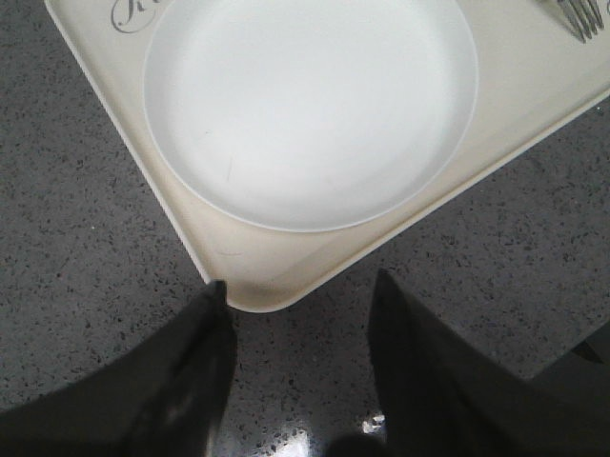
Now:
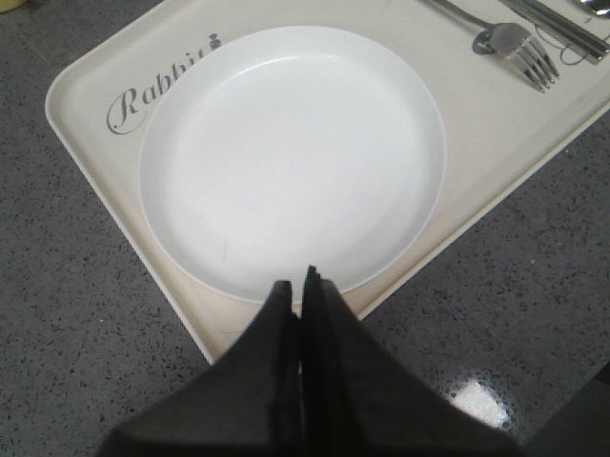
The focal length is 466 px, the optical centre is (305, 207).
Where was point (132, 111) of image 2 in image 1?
[140, 9]
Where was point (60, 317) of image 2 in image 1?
[49, 219]
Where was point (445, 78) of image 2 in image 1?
[483, 14]
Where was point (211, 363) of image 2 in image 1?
[206, 281]
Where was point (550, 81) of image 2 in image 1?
[593, 32]
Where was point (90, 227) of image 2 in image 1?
[85, 129]
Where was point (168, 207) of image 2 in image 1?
[172, 117]
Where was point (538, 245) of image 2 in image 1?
[554, 201]
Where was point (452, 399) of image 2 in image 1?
hidden
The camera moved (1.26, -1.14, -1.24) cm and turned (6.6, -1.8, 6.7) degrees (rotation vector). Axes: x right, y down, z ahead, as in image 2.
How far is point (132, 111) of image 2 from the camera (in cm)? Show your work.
Match in image 1: (140, 9)
Lens distortion: small
With the camera's turn undone = (140, 9) rotated by (-6.6, 1.8, -6.7) degrees = (144, 90)
Shift in y = 90 - 111 = -21 px
Pixels from centre = 90 - 207 = -117 px
Depth = (focal length · move down - pixels from centre · move ahead) / shift = (466 · (-1.14) - (-117) · (-1.24)) / (-21) = (-531.24 - 145.08) / (-21) = -676.32 / (-21) = 32.2 cm
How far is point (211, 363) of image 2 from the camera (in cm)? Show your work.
Match in image 1: (206, 281)
Lens distortion: small
With the camera's turn undone = (206, 281) rotated by (-6.6, 1.8, -6.7) degrees = (231, 347)
Shift in x = 231 - 211 = 20 px
Pixels from centre = 231 - 305 = -74 px
Depth = (focal length · move right - pixels from centre · move ahead) / shift = (466 · 1.26 - (-74) · (-1.24)) / 20 = (587.16 - 91.76) / 20 = 495.4 / 20 = 24.8 cm
